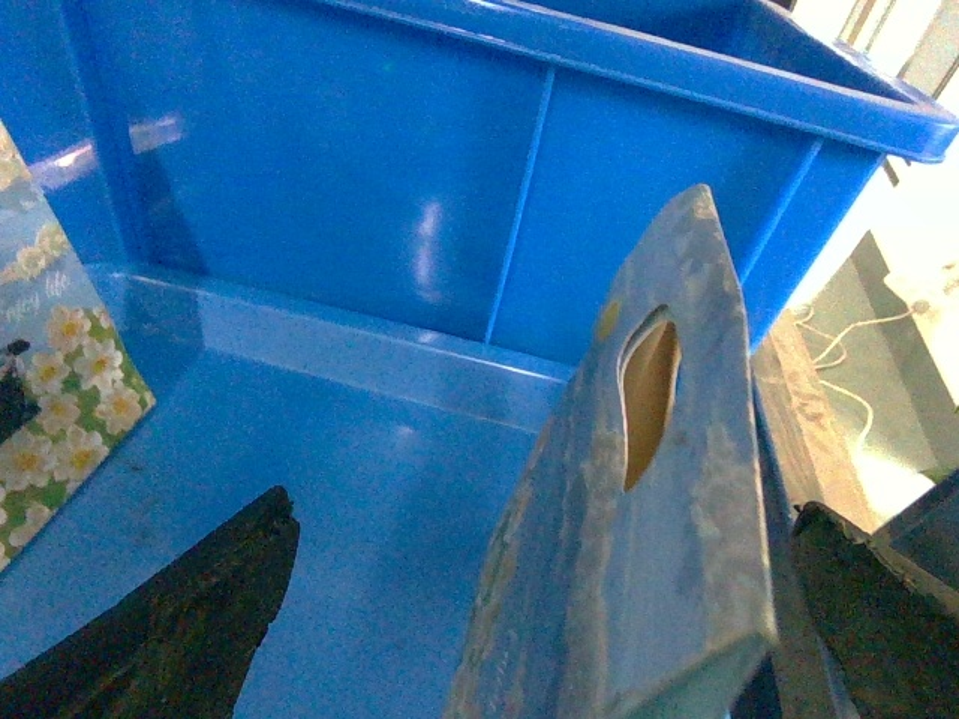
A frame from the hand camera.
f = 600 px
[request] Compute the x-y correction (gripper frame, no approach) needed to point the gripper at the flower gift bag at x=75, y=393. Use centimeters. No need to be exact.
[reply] 17 cm left, then 5 cm down.
